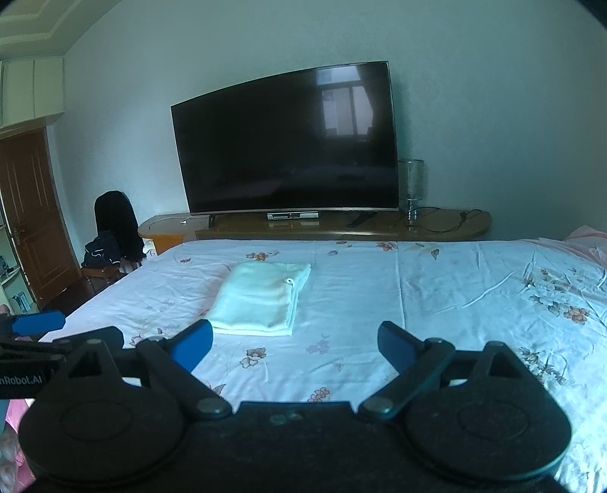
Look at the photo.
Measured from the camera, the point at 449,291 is 58.6 cm away.
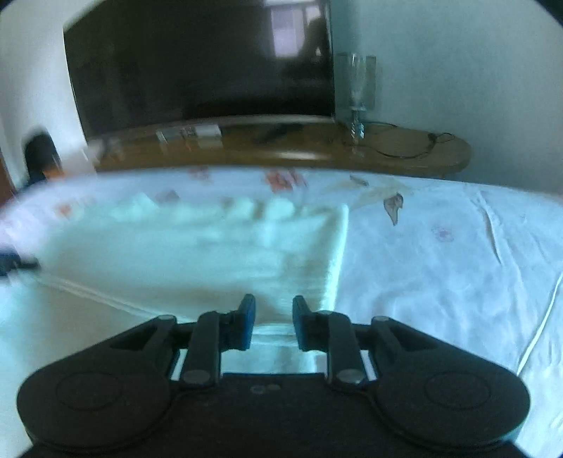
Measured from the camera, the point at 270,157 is 70.4 cm away.
